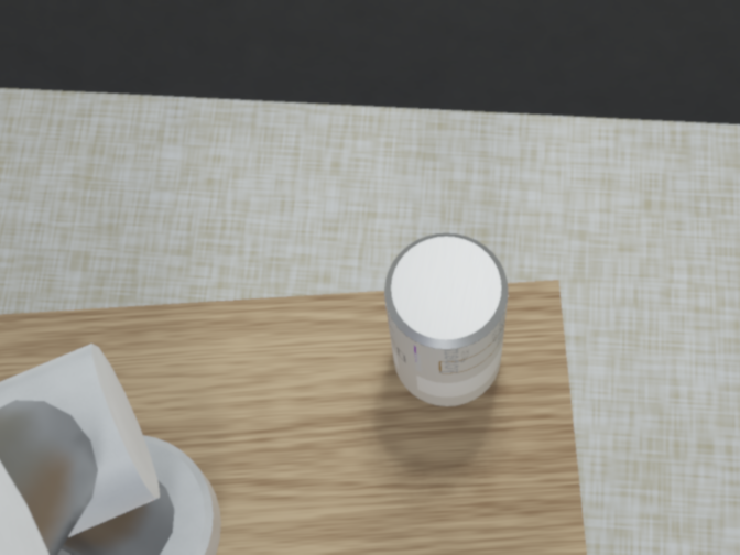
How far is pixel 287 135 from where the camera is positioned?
0.85m

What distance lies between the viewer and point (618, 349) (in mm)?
789

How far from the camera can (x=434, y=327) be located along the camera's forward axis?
2.206 feet

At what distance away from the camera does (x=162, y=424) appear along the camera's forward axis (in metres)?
0.79

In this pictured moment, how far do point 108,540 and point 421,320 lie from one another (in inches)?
7.59

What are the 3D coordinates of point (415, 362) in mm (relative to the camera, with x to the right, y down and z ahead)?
(25, 47, 712)

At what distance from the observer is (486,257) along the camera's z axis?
0.69 m

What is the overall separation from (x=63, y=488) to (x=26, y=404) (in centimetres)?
9.4

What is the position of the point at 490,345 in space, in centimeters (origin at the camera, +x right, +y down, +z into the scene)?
(6.6, 3.7, 69.8)

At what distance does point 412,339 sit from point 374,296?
0.454 feet

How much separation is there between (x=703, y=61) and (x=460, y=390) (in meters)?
0.56

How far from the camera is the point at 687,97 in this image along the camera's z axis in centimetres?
123.5

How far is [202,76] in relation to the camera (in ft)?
4.20

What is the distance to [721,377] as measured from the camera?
0.78 meters

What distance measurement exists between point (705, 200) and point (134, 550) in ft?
1.36

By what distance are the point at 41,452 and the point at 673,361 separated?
1.452 feet

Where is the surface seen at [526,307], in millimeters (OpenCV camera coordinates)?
(98, 19, 802)

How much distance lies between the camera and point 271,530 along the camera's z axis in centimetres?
76.2
